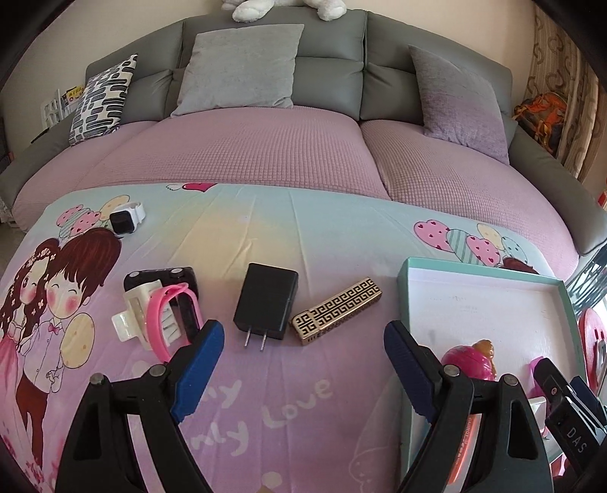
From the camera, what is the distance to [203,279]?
0.205 metres

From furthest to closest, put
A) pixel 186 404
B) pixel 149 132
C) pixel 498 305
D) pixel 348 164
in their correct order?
pixel 149 132
pixel 348 164
pixel 498 305
pixel 186 404

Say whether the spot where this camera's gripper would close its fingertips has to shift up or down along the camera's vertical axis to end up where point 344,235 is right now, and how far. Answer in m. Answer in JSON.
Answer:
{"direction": "up", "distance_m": 0.063}

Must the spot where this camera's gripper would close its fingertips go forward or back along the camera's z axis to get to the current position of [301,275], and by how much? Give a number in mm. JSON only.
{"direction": "forward", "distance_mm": 84}

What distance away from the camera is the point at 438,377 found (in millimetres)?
66

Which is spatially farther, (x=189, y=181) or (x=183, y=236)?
(x=189, y=181)

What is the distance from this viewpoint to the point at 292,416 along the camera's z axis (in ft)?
0.453

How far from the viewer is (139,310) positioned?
0.143 meters

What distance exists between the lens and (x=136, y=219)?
23.7 cm

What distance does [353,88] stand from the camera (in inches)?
25.75

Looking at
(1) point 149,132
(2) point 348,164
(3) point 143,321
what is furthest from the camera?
(1) point 149,132

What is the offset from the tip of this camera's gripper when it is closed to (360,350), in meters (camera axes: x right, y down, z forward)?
(0.047, 0.036, 0.041)

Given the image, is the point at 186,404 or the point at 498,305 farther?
the point at 498,305

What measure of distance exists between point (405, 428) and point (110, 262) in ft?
1.076

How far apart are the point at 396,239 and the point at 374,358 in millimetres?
142

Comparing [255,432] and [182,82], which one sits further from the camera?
[182,82]

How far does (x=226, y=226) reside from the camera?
0.249 metres

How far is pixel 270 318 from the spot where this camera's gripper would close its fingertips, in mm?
41

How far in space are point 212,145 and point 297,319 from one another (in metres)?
0.400

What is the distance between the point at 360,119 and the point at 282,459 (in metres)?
0.927

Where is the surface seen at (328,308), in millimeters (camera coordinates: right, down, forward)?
(20, 38, 181)

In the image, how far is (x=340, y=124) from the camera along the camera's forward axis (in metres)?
0.570

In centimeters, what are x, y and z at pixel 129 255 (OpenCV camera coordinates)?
(-19.9, -0.7, 21.4)

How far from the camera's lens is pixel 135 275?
0.532ft

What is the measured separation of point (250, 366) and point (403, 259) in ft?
0.596

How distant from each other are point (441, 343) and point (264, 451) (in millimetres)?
168

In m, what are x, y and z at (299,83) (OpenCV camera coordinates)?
(-0.009, -0.600, 0.619)
